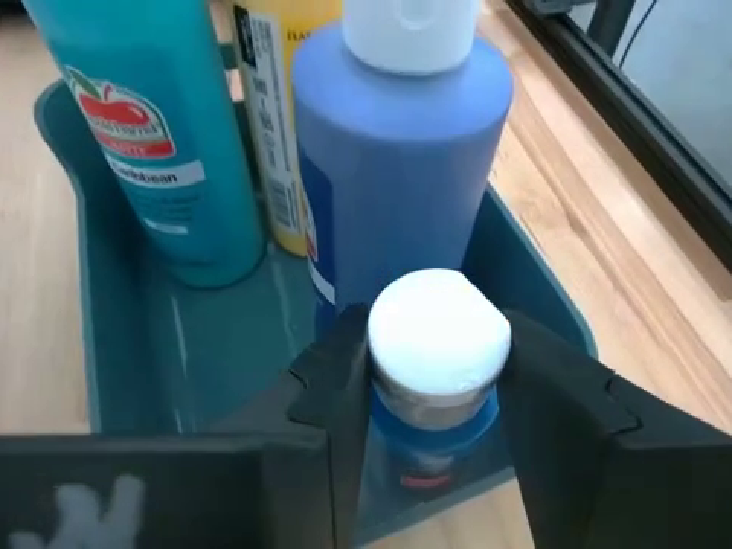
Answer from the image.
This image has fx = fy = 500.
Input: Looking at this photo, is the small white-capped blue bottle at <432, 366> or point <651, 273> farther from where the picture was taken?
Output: point <651, 273>
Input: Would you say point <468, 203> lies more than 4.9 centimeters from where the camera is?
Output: yes
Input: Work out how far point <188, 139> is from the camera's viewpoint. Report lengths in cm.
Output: approx. 16.9 centimeters
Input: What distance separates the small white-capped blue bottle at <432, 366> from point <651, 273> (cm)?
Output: approx. 21.3 centimeters
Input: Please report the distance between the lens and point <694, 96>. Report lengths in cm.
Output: approx. 177.9 centimeters
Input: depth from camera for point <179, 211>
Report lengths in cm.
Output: approx. 19.3 centimeters
